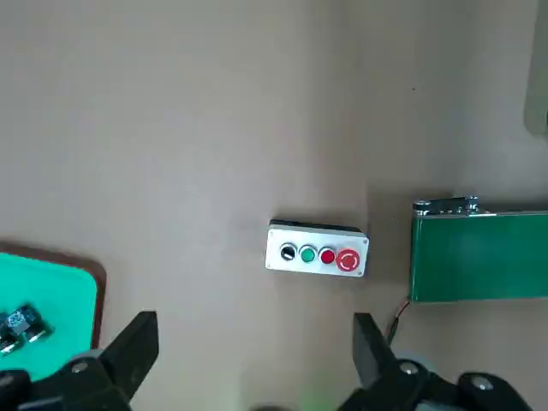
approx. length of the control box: 17.0 cm
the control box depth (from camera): 55.7 cm
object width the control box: 8.4 cm
